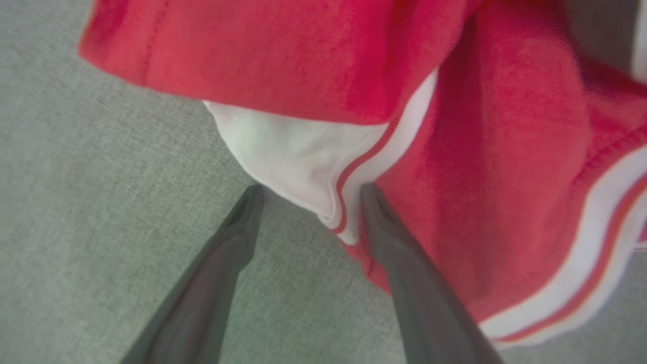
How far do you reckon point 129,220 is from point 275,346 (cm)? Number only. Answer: 8.0
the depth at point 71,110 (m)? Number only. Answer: 0.098
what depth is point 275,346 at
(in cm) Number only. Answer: 10.2
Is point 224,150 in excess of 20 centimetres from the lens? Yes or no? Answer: no
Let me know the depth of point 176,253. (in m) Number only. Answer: 0.100
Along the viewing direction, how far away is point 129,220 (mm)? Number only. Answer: 99
